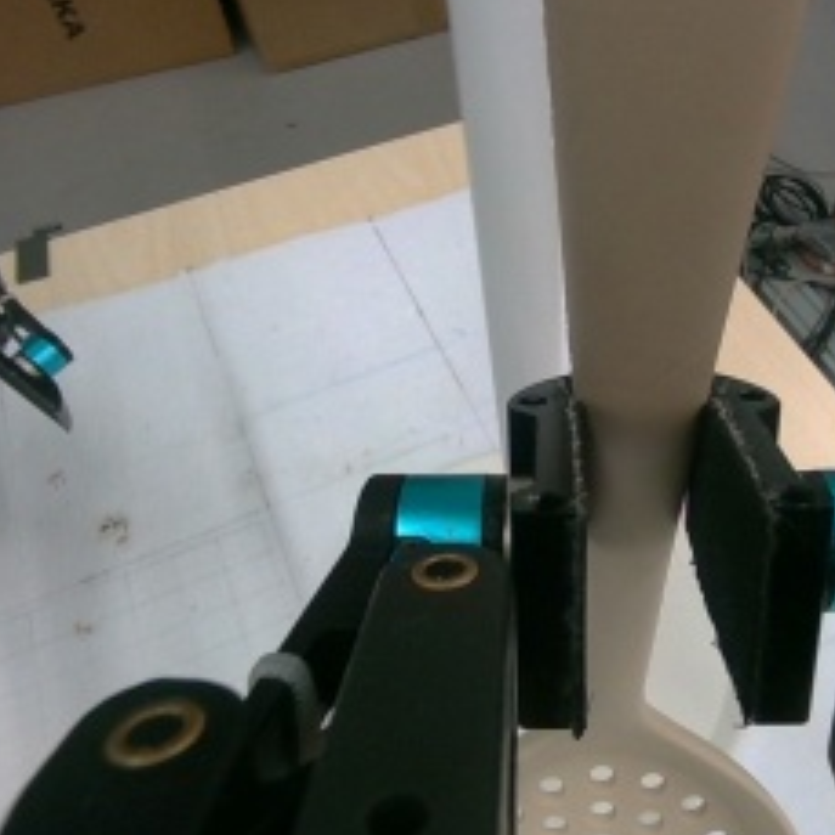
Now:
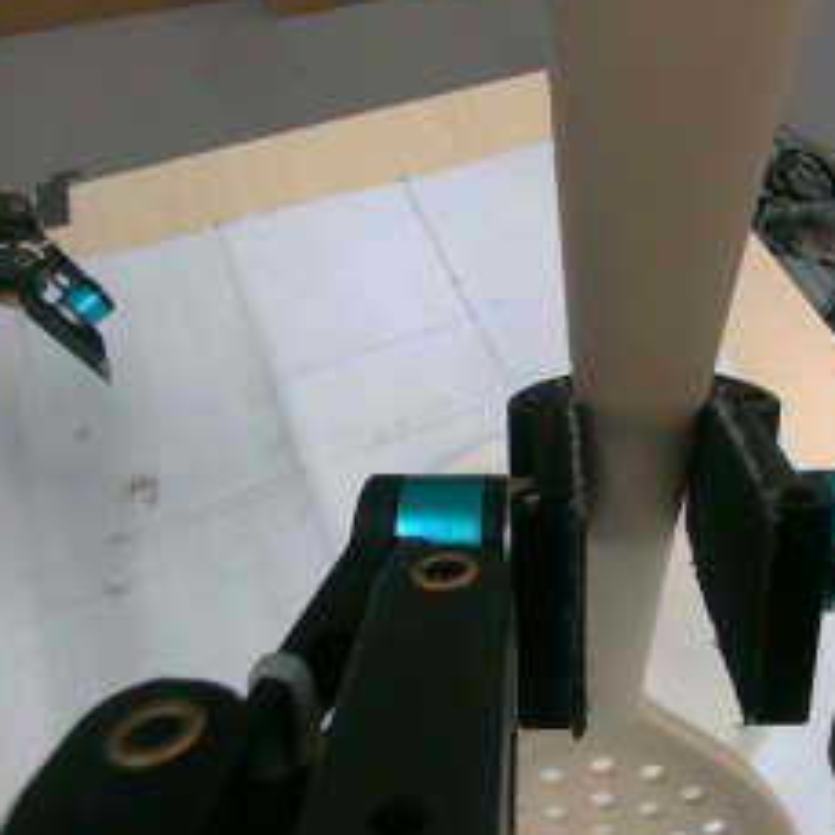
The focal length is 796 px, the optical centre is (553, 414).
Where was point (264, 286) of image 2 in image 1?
[234, 326]
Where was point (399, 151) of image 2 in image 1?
[368, 191]
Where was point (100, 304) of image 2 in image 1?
[58, 355]
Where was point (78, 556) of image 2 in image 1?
[49, 597]
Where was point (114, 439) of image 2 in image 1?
[87, 481]
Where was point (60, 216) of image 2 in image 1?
[42, 269]
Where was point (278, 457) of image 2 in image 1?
[247, 492]
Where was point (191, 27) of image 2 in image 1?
[186, 86]
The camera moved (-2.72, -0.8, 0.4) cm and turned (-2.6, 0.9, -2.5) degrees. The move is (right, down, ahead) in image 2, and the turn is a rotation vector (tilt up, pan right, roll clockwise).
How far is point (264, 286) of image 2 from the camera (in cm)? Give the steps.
Match in image 1: (234, 326)
Lens distortion: small
With the camera's turn undone = (234, 326) rotated by (2.6, -0.9, 2.5) degrees = (222, 274)
Disparity in x = 222 - 264 = -42 px
Pixels from centre = 222 - 553 = -331 px
Depth = (focal length × move right - pixels from centre × move ahead) / disparity = (796 × (-2.72) - (-331) × 0.4) / (-42) = (-2165.12 - (-132.4)) / (-42) = -2032.72 / (-42) = 48.4 cm
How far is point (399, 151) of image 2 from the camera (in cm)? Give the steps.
Match in image 1: (368, 191)
Lens distortion: small
With the camera's turn undone = (368, 191) rotated by (2.6, -0.9, 2.5) degrees = (363, 142)
Disparity in x = 363 - 399 = -36 px
Pixels from centre = 363 - 553 = -190 px
Depth = (focal length × move right - pixels from centre × move ahead) / disparity = (796 × (-2.72) - (-190) × 0.4) / (-36) = (-2165.12 - (-76)) / (-36) = -2089.12 / (-36) = 58.0 cm
